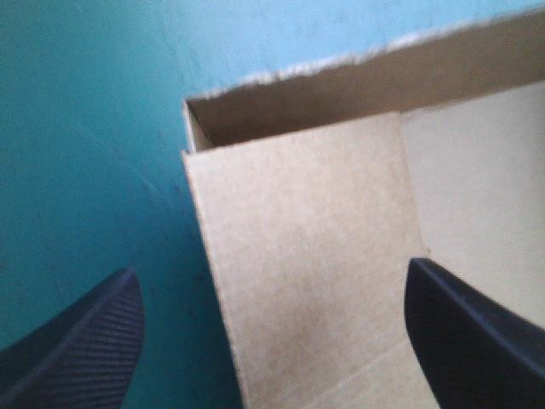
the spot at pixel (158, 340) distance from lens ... 0.24 m
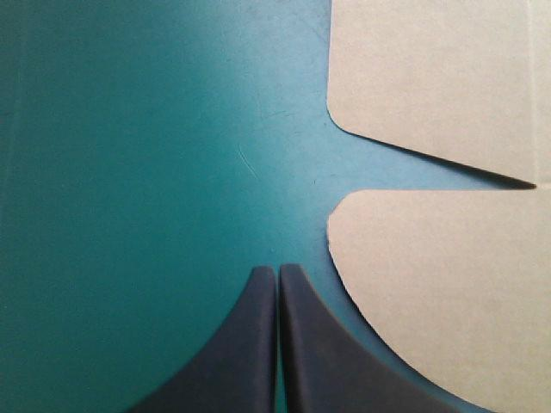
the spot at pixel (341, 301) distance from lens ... 0.19 m
